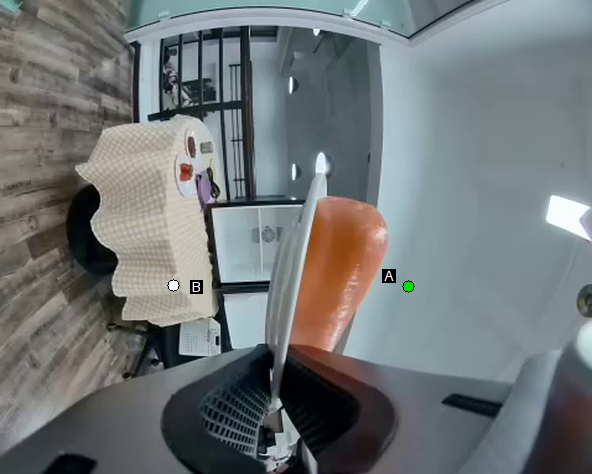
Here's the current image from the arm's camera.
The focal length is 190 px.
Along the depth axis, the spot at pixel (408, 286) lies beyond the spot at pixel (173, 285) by 157.5 centimetres.
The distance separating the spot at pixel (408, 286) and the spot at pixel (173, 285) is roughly 238.7 centimetres.
